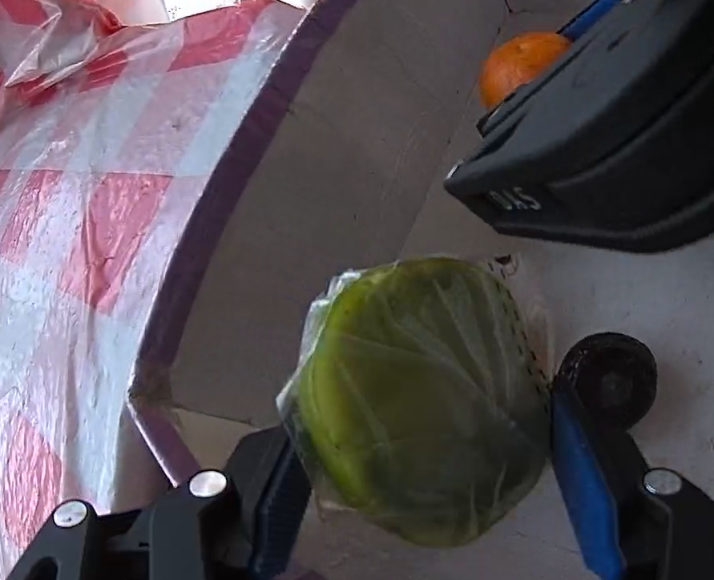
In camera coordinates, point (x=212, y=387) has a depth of 15.8 centimetres.
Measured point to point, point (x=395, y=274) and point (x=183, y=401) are 8.8 centimetres apart.
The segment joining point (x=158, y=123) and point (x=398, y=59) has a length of 11.1 centimetres.
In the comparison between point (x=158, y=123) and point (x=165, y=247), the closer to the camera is point (x=165, y=247).
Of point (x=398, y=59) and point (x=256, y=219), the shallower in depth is point (x=256, y=219).
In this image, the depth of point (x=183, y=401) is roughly 14.6 centimetres.
